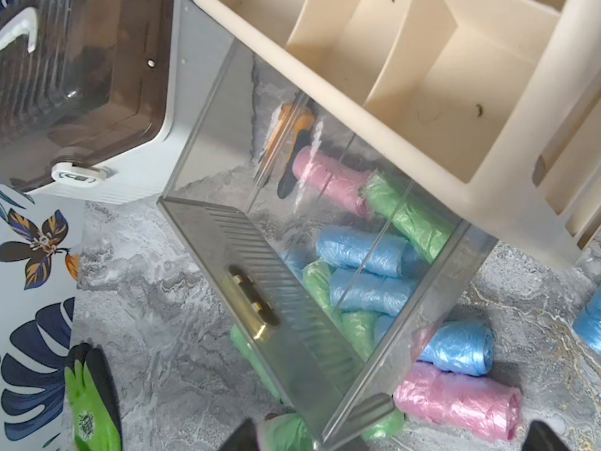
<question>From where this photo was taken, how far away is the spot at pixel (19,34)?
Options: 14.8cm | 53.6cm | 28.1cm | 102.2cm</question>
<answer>53.6cm</answer>
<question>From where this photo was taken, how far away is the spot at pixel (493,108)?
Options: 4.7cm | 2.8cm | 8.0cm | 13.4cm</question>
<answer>13.4cm</answer>
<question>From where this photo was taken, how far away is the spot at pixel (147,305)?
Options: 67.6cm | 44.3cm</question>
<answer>67.6cm</answer>
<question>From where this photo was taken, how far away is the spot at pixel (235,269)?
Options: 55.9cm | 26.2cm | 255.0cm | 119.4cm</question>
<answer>26.2cm</answer>
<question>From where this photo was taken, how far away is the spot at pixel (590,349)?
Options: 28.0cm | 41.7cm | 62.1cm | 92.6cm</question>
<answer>28.0cm</answer>
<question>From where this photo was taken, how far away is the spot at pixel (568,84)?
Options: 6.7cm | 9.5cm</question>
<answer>9.5cm</answer>
